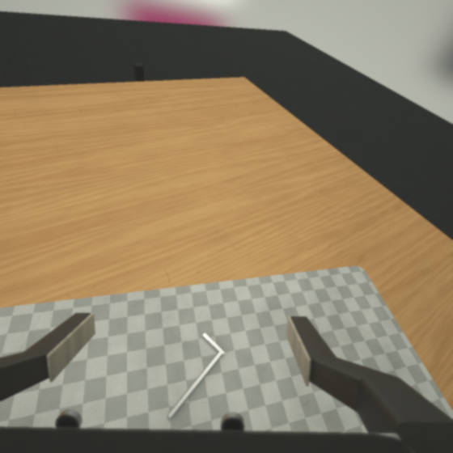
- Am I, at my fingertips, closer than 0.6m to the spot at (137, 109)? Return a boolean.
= True
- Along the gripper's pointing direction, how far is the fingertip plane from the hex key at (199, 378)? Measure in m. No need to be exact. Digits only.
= 0.05
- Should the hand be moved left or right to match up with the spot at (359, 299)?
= right
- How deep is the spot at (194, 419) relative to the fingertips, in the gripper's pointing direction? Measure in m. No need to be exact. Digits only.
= 0.04
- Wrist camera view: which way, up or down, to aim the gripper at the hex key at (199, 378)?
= down
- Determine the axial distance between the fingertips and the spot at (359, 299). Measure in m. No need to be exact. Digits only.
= 0.13
